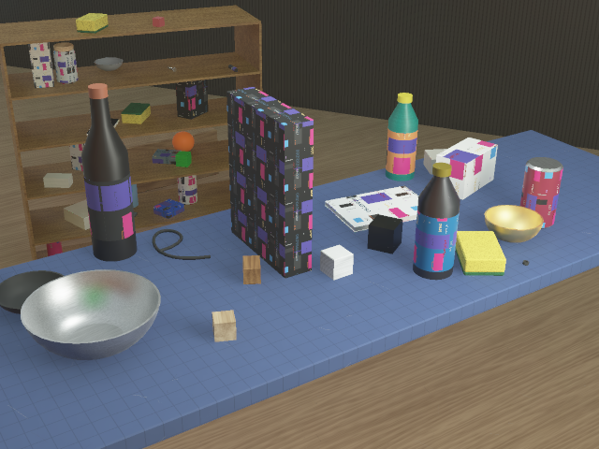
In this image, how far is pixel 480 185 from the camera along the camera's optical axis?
1.686m

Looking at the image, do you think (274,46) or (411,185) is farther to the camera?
(274,46)

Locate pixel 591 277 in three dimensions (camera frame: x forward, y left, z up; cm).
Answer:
(290.2, -103.8, -18.8)

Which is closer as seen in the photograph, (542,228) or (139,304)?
(139,304)

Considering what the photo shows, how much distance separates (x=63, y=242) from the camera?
310.7 cm

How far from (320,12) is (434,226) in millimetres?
3153

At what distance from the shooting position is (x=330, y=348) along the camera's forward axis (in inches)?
46.58

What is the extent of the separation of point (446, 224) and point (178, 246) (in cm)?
47.8

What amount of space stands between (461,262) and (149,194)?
1905 millimetres

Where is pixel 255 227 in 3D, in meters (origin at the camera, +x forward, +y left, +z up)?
(1.409, 0.075, -0.006)

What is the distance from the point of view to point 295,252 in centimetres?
134.7

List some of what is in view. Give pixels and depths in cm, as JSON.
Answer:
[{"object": "cube", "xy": [224, 325], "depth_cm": 118.6}, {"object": "box", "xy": [470, 165], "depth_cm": 161.7}]

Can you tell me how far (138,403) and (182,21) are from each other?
187.2 cm

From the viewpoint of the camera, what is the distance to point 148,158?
295.8cm

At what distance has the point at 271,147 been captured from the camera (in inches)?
50.72

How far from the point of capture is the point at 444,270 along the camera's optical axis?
135.3 centimetres

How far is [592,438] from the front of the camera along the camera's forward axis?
2.155m

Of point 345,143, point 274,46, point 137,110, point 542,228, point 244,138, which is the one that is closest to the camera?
point 244,138
